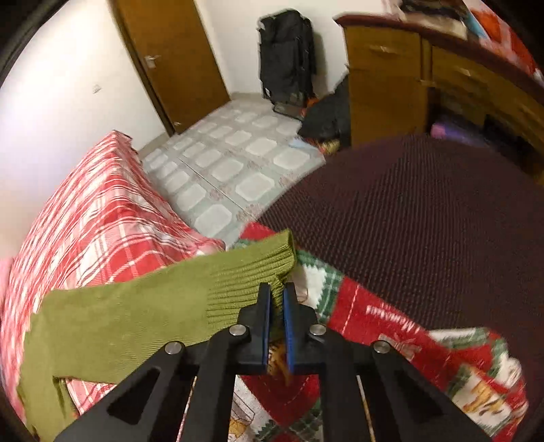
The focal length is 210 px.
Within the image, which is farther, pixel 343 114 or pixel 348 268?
pixel 343 114

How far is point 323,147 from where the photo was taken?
110.0cm

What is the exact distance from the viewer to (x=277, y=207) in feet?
0.67

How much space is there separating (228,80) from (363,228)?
263.0 centimetres

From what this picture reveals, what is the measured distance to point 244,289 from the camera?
139mm

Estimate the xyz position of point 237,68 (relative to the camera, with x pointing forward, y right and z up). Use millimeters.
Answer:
(1701, -391, 1771)

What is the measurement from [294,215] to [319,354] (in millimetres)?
141

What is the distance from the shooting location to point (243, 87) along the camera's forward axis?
191.8 cm

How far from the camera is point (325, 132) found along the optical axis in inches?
40.32

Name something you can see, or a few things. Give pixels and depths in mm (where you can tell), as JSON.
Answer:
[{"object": "tiled floor", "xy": [238, 160], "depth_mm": 1369}, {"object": "wooden dresser", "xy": [408, 75]}, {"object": "patterned red blanket", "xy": [391, 340]}, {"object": "door", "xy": [170, 51]}]

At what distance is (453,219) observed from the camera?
0.15m

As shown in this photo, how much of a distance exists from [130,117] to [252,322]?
2362mm

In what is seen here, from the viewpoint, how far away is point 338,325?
0.13m

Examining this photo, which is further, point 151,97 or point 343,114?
point 151,97

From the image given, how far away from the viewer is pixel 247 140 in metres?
1.50

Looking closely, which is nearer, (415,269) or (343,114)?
(415,269)

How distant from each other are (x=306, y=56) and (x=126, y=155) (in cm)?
119.7

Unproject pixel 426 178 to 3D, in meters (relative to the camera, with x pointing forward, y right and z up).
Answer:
(0.187, 0.175, 0.063)
